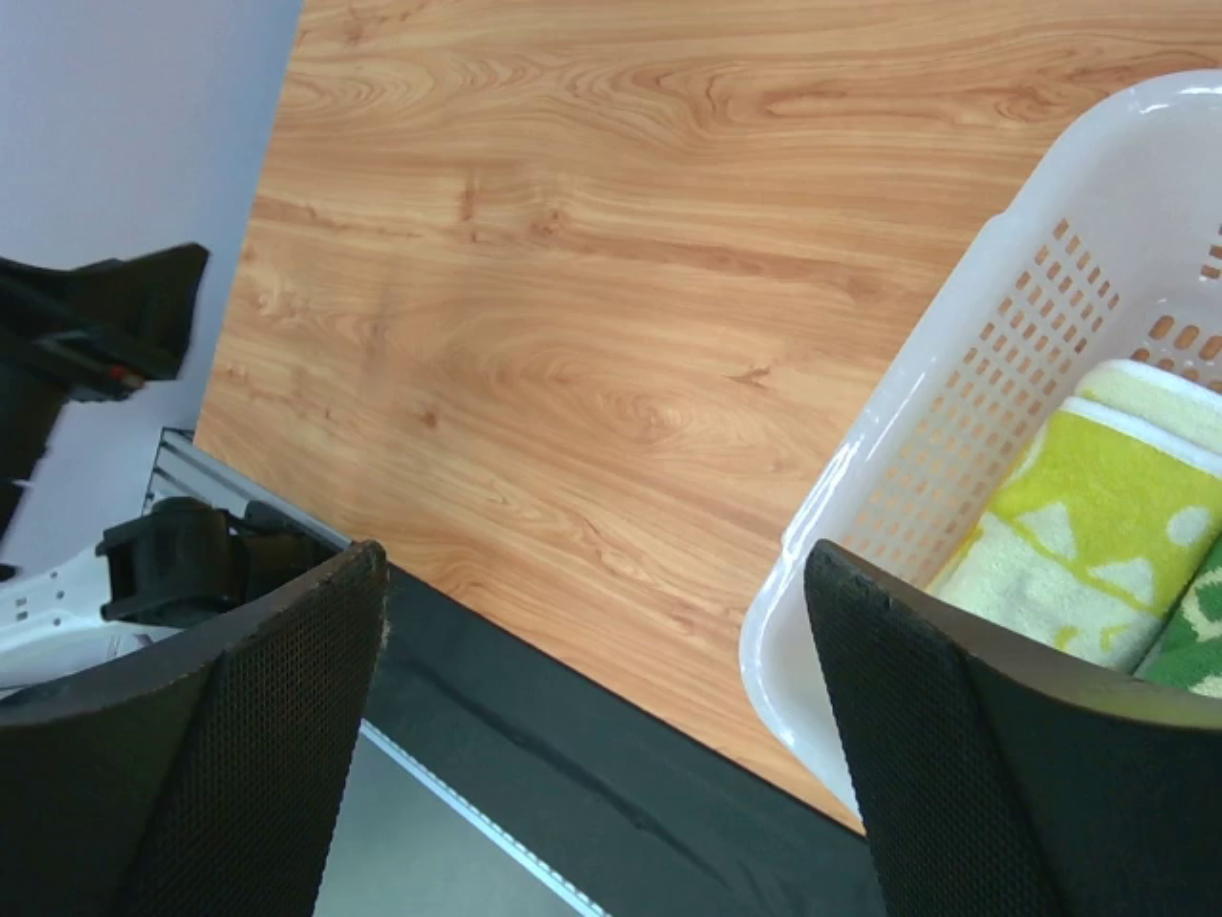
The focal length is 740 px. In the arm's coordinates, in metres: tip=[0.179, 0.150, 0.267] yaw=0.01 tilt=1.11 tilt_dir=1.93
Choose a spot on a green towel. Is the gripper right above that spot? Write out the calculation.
Green towel: pixel (1194, 646)
Going straight down, the gripper lands at: (901, 556)
Gap right in the image ≈ 0.107 m
Gap up in the image ≈ -0.031 m
Image right, in the arm's axes = (cos(yaw), sin(yaw)) = (cos(0.01), sin(0.01)) = (1.000, 0.010)
Image up, in the arm's axes = (-sin(yaw), cos(yaw)) = (-0.010, 1.000)
Move = gap right × image right + gap up × image up = 0.107 × (1.000, 0.010) + (-0.031) × (-0.010, 1.000) = (0.107, -0.030) m
Goal = tip + move = (0.179, 0.150) + (0.107, -0.030) = (0.286, 0.120) m
Length of the move = √(0.107² + (-0.030)²) = 0.111 m
Lined up (within 0.02 m)? 0.111 ≥ 0.02, so no
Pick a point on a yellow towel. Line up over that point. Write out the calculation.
Yellow towel: pixel (1098, 526)
Going straight down, the gripper lands at: (901, 556)
Gap right in the image ≈ 0.083 m
Gap up in the image ≈ 0.010 m
Image right, in the arm's axes = (cos(yaw), sin(yaw)) = (cos(0.01), sin(0.01)) = (1.000, 0.010)
Image up, in the arm's axes = (-sin(yaw), cos(yaw)) = (-0.010, 1.000)
Move = gap right × image right + gap up × image up = 0.083 × (1.000, 0.010) + 0.010 × (-0.010, 1.000) = (0.083, 0.011) m
Goal = tip + move = (0.179, 0.150) + (0.083, 0.011) = (0.262, 0.161) m
Length of the move = √(0.083² + 0.011²) = 0.084 m
Lined up before the move (within 0.02 m)? 0.084 ≥ 0.02, so no
